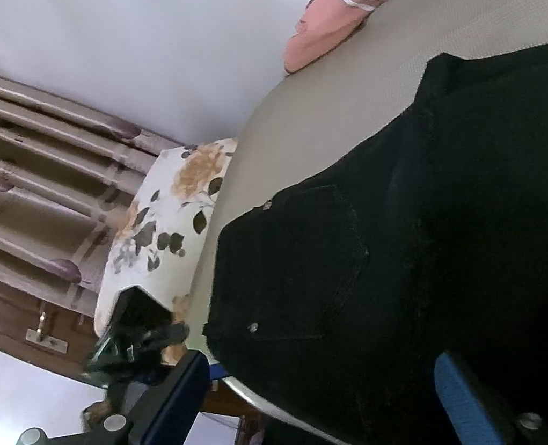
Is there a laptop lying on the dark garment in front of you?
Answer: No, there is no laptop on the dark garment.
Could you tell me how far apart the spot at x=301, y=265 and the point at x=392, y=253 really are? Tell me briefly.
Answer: Best guess: 9.8 cm.
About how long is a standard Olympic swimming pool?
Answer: 50 metres
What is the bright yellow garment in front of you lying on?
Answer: The garment is black rather than bright yellow, and it is lying on a plain beige surface.
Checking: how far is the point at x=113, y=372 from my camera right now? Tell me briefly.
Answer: About 29.3 cm from the camera.
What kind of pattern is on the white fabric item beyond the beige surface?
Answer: Flowers and leaves
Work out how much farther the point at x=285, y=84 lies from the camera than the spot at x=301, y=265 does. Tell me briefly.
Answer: About 41.5 cm.
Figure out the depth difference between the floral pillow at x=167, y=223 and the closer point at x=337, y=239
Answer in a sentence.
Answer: It's 59.7 cm deeper.
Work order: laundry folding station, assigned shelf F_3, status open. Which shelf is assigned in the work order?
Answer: The assigned shelf is F_3.
